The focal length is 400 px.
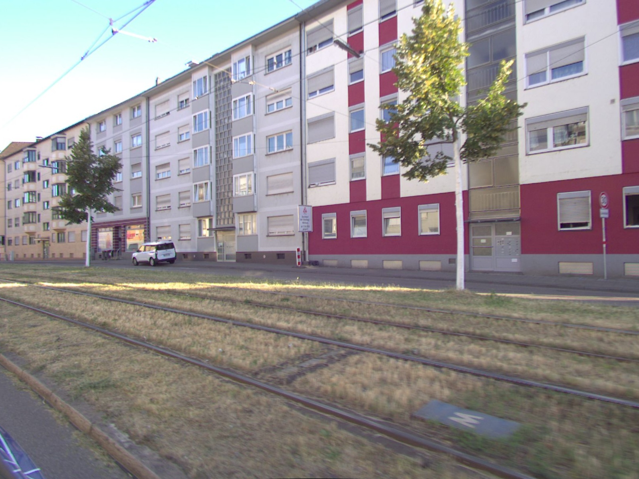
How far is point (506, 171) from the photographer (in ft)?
76.7

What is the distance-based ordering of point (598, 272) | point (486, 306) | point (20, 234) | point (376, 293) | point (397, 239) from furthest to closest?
point (20, 234) > point (397, 239) > point (598, 272) > point (376, 293) > point (486, 306)

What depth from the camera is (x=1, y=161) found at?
62467 millimetres

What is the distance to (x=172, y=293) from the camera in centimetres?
974

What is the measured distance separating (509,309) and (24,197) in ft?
225

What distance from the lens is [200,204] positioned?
3175 centimetres

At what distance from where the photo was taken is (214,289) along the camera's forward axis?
10.7 m

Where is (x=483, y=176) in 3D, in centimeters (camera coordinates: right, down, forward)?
(839, -314, 2045)

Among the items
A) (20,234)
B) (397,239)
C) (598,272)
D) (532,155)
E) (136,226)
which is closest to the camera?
(598,272)

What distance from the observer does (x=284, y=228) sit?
26637 millimetres

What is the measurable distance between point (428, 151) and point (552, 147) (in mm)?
8798

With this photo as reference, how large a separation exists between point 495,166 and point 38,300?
21256 millimetres

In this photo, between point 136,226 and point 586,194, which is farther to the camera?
point 136,226

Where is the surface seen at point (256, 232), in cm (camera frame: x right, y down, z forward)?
(-442, -50, 2815)

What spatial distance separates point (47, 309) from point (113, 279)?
6.92m

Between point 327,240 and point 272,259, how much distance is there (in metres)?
4.85

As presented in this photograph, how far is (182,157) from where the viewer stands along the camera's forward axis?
33904 millimetres

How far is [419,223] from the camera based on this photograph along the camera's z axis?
2028cm

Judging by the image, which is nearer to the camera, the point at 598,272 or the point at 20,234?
the point at 598,272

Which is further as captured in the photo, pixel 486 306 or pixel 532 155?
pixel 532 155

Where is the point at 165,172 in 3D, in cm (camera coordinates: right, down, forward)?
(-1393, -585, 3577)

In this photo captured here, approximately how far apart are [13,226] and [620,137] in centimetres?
7334

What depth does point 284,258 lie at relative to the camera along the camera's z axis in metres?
26.6
